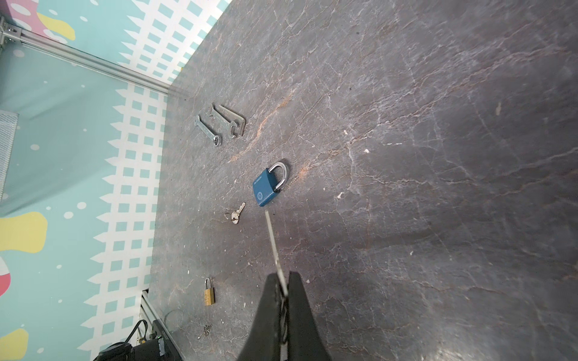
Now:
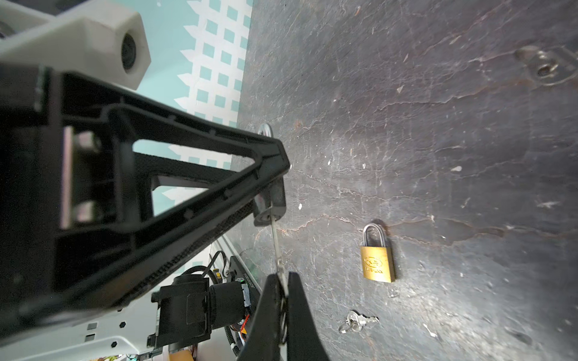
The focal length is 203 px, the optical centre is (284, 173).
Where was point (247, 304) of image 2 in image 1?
[162, 353]
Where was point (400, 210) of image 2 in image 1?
[215, 269]
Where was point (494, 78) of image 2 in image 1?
[229, 217]
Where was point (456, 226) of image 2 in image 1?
[225, 274]
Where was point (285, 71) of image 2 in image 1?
[181, 182]
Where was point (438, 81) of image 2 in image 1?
[221, 213]
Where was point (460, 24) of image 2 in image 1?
[224, 193]
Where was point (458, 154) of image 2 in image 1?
[225, 244]
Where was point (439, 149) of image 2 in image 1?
[222, 242]
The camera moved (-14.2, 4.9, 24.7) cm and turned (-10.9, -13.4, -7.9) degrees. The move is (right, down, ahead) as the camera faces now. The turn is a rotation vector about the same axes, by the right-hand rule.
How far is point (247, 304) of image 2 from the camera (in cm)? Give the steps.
In image 1: (162, 353)
Lens distortion: small, but non-square pixels can throw off triangulation
Depth ≈ 34.1 cm
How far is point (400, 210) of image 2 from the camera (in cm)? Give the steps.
In image 1: (215, 269)
Lens distortion: small
With the camera's turn undone = (215, 269) rotated by (10.9, 13.4, 7.9) degrees = (259, 216)
Disparity in x = 259 - 400 = -141 px
Pixels from centre = 259 - 284 = -25 px
Depth = (focal length * move right - pixels from centre * move ahead) / disparity = (203 * (-14.2) - (-25) * 24.7) / (-141) = (-2882.6 - (-617.5)) / (-141) = -2265.1 / (-141) = 16.1 cm
